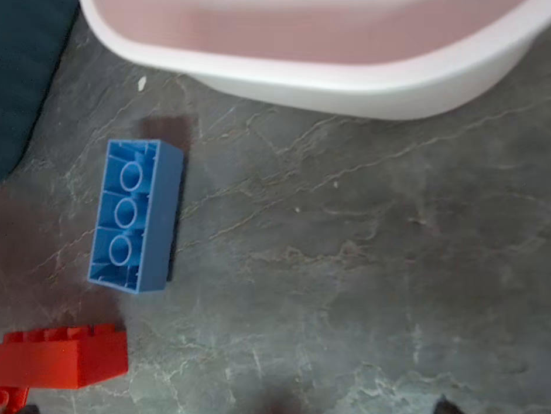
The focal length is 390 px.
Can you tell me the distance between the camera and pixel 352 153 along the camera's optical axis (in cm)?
16.1

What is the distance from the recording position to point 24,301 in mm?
225

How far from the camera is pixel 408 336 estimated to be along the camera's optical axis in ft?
0.481

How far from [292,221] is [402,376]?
66mm

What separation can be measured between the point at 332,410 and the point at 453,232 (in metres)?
0.076

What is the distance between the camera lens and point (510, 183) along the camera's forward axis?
0.463 feet

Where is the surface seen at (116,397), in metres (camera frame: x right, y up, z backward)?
(-0.080, -0.090, -0.191)

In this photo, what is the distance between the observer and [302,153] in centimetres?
16.9

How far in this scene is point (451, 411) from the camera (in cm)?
9.0

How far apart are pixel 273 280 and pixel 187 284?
44mm

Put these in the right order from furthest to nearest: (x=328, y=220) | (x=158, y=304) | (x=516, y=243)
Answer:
(x=158, y=304)
(x=328, y=220)
(x=516, y=243)

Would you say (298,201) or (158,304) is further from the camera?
(158,304)

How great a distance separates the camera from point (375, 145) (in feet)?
0.520

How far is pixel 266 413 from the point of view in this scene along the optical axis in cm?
16.2

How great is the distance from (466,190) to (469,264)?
2.4 cm

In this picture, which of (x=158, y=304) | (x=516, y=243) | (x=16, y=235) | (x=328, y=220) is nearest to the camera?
(x=516, y=243)

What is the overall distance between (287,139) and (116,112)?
10.5cm

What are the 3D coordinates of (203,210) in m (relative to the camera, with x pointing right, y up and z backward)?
(-0.035, -0.001, -0.184)

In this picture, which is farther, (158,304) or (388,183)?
(158,304)

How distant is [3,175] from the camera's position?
23.2 centimetres

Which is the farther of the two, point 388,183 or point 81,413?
point 81,413

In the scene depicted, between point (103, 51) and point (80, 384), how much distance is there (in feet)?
0.557

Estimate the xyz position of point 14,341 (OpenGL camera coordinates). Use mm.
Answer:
(-131, -63, -185)
